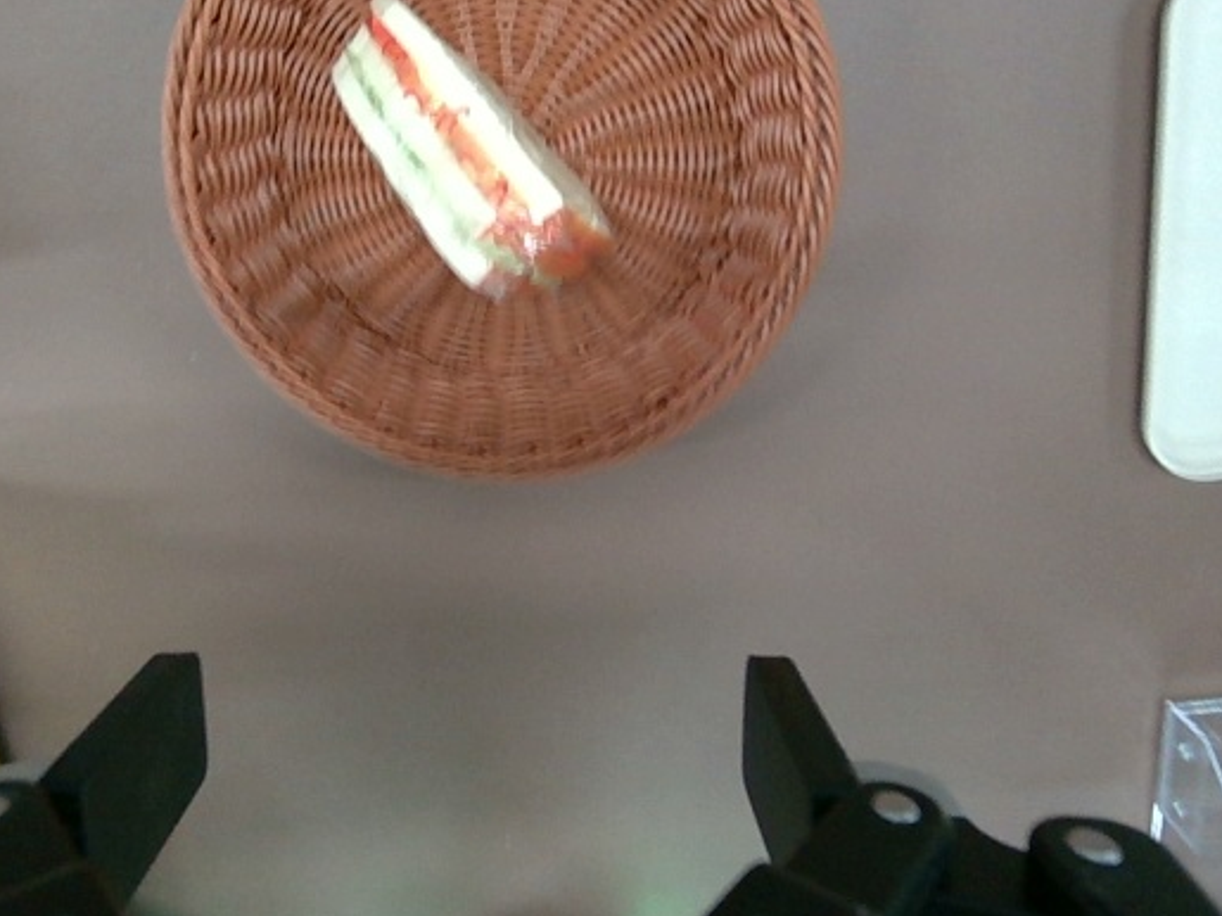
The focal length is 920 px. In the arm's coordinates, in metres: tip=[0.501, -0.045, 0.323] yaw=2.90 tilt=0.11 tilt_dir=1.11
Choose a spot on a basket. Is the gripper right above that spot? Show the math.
Basket: at (732, 266)
Spot straight below the gripper: (536, 309)
Error right in the image ≈ 0.093 m
Error up in the image ≈ 0.024 m
Image right, in the arm's axes = (cos(yaw), sin(yaw)) = (cos(2.90), sin(2.90)) = (-0.971, 0.239)
Image up, in the arm's axes = (-sin(yaw), cos(yaw)) = (-0.239, -0.971)
Move = error right × image right + error up × image up = 0.093 × (-0.971, 0.239) + 0.024 × (-0.239, -0.971) = (-0.096, -0.001) m
New position = tip + move = (0.501, -0.045) + (-0.096, -0.001) = (0.405, -0.046) m
Distance to move = √((-0.096)² + (-0.001)²) = 0.096 m
Lined up (within 0.02 m)? 0.096 ≥ 0.02, so no
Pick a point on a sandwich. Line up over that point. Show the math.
Sandwich: at (468, 150)
Spot straight below the gripper: (536, 309)
Error right in the image ≈ -0.021 m
Error up in the image ≈ 0.081 m
Image right, in the arm's axes = (cos(yaw), sin(yaw)) = (cos(2.90), sin(2.90)) = (-0.971, 0.239)
Image up, in the arm's axes = (-sin(yaw), cos(yaw)) = (-0.239, -0.971)
Move = error right × image right + error up × image up = -0.021 × (-0.971, 0.239) + 0.081 × (-0.239, -0.971) = (0.001, -0.084) m
New position = tip + move = (0.501, -0.045) + (0.001, -0.084) = (0.502, -0.129) m
Distance to move = √(0.001² + (-0.084)²) = 0.084 m
Lined up before the move (within 0.02 m)? 0.084 ≥ 0.02, so no
